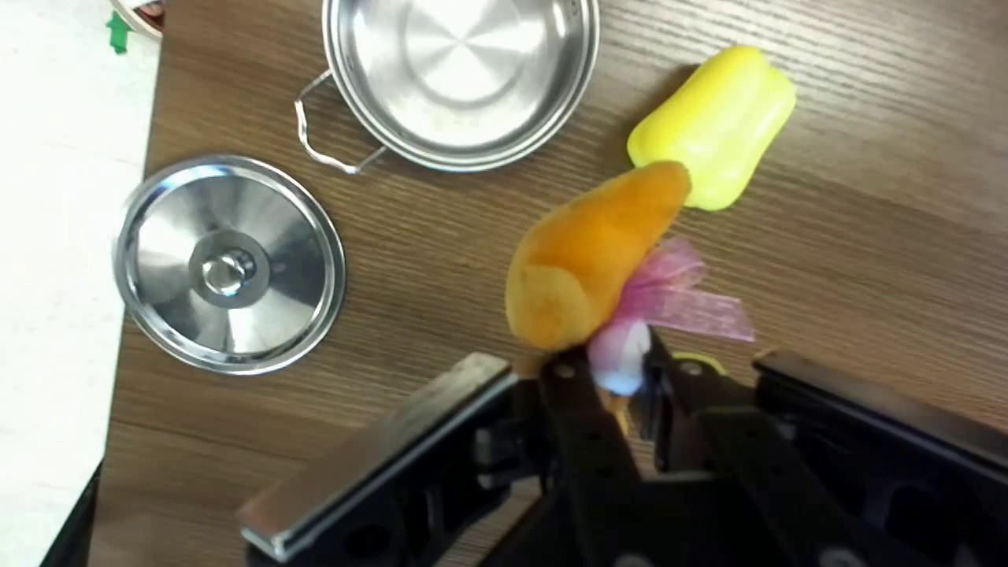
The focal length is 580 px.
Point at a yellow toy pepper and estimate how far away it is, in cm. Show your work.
Pixel: (712, 128)
Endpoints: (678, 89), (756, 165)
Size in pixels = √((756 − 678)² + (165 − 89)²) = 109 px
Physical size ≈ 4.3 cm
Depth = focal length × physical size / size in pixels = 580 × 4.3 / 109 = 22.9 cm
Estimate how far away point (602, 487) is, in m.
0.084
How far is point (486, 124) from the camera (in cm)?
25.3
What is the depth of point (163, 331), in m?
0.264
